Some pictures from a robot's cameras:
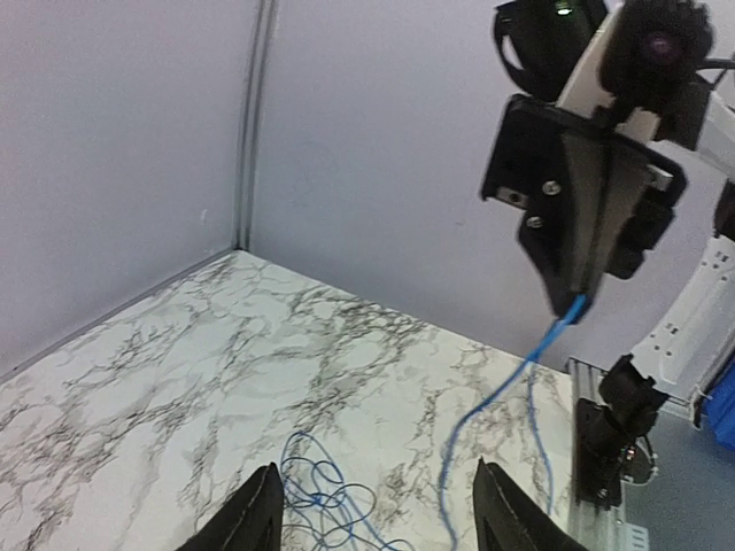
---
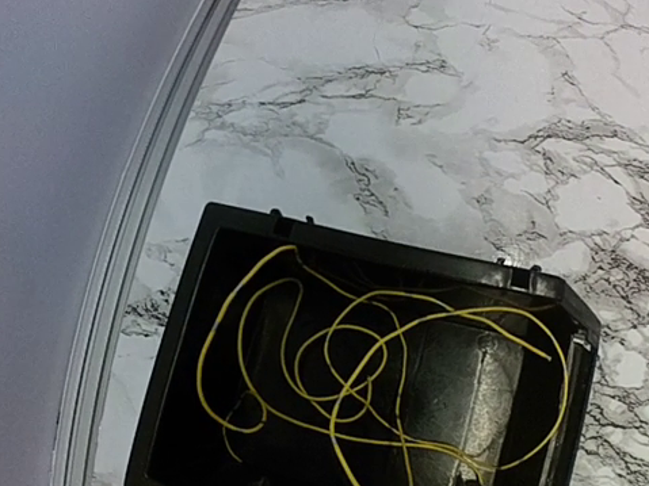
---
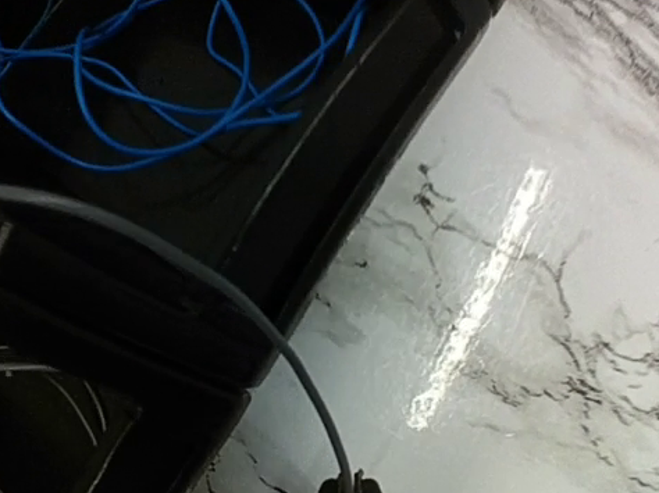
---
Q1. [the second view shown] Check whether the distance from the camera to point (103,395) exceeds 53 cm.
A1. no

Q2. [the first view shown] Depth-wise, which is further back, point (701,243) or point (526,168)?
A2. Point (701,243) sits farther back.

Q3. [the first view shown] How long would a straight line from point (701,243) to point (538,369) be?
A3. 36.4 cm

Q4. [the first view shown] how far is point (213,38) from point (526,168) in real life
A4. Straight line: 62.5 cm.

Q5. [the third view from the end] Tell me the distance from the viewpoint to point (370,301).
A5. Maybe 77.7 cm.

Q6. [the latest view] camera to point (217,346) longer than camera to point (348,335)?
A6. no

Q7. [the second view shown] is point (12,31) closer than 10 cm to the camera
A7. no

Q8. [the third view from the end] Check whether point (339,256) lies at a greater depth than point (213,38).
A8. yes

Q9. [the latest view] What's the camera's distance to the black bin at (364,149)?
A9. Approximately 10.5 cm.

